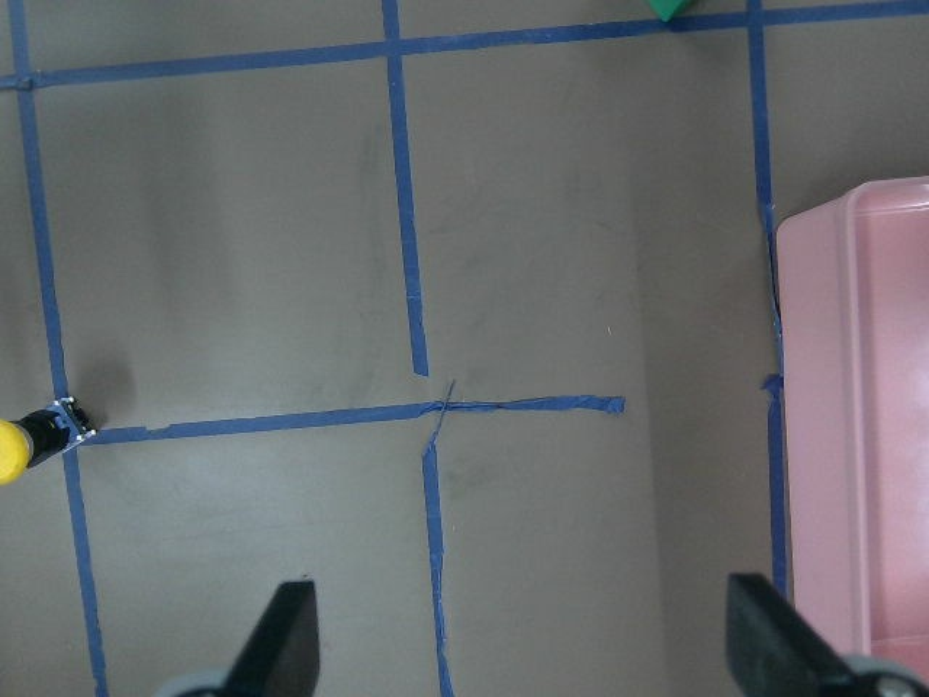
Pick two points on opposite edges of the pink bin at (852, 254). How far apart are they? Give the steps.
True size ≈ 26.1 cm
Edges: (853, 190), (853, 652)
Apparent size = 652 - 190 = 462 px
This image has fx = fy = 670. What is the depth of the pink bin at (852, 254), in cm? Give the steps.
Distance = focal length * true size / apparent size = 670 * 26.1 / 462 = 37.9 cm
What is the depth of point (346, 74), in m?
0.44
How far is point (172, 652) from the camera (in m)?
0.47
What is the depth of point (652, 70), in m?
0.44
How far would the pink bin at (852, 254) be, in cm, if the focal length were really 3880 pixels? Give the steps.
Distance = focal length * true size / apparent size = 3880 * 26.1 / 462 = 219.2 cm
